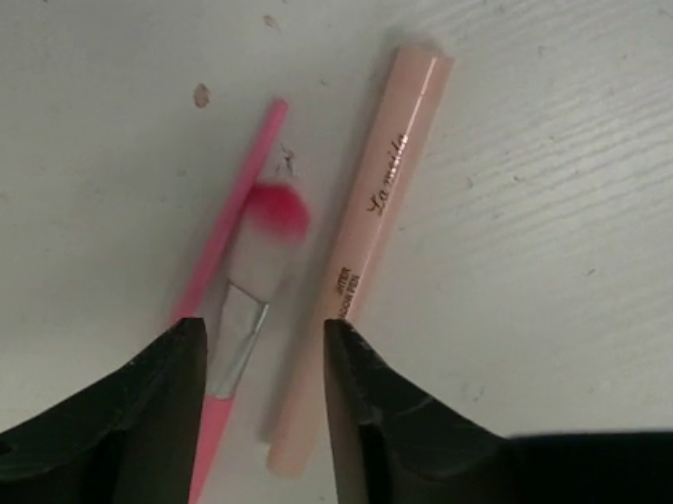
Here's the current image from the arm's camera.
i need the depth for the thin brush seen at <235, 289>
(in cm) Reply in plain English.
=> Maybe 17 centimetres.
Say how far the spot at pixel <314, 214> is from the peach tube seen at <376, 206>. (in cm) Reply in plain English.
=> About 2 centimetres, straight-line.
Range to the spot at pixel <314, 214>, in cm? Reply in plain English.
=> The camera is 17 centimetres from the spot at pixel <314, 214>.
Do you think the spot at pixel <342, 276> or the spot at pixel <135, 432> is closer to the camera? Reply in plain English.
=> The spot at pixel <135, 432> is the nearer one.
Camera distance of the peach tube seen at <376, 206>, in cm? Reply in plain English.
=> About 16 centimetres from the camera.
